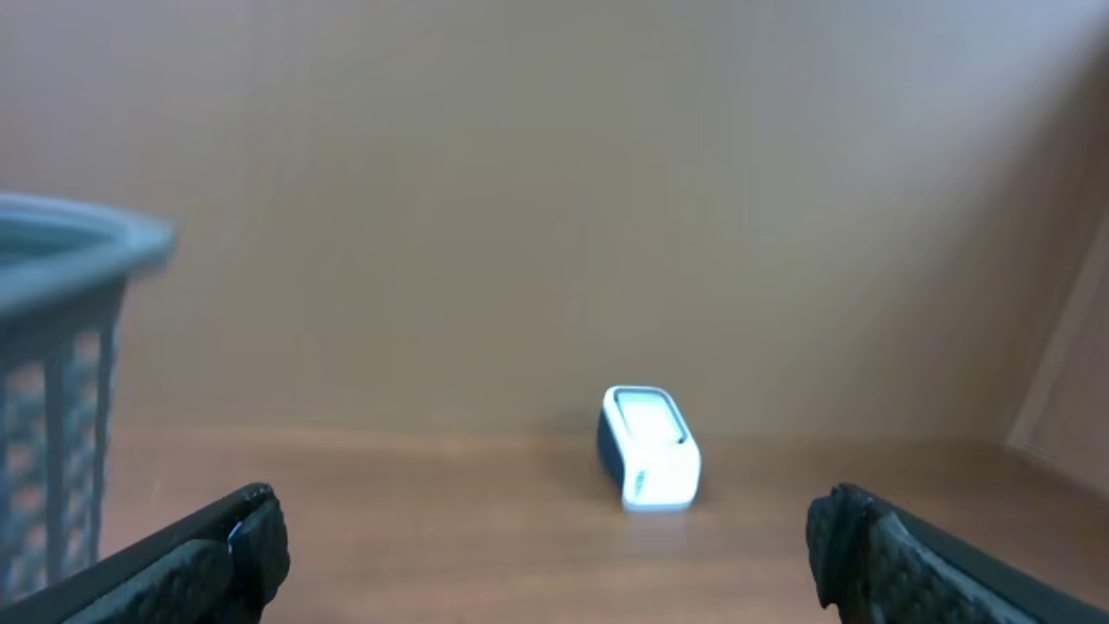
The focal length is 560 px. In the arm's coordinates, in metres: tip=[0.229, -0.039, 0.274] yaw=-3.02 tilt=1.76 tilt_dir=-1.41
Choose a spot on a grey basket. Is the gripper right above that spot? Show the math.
Grey basket: at (56, 416)
Spot straight below the gripper: below the picture
Gap right in the picture ≈ -0.193 m
Gap up in the picture ≈ 0.123 m
Picture right, in the arm's axes = (cos(yaw), sin(yaw)) = (cos(-3.02), sin(-3.02)) = (-0.993, -0.121)
Picture up, in the arm's axes = (-sin(yaw), cos(yaw)) = (0.121, -0.993)
Move = gap right × picture right + gap up × picture up = -0.193 × (-0.993, -0.121) + 0.123 × (0.121, -0.993) = (0.207, -0.099) m
Target = tip + move = (0.229, -0.039) + (0.207, -0.099) = (0.436, -0.138) m
Distance to move = √(0.207² + (-0.099)²) = 0.229 m
Lined up (within 0.02 m)? 0.229 ≥ 0.02, so no
